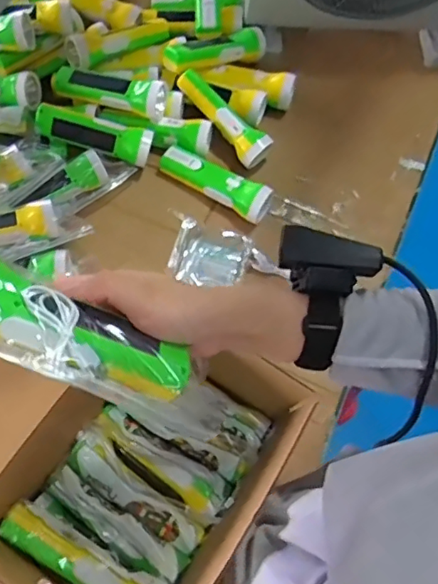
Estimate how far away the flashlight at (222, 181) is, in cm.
80.6
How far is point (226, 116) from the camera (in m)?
0.799
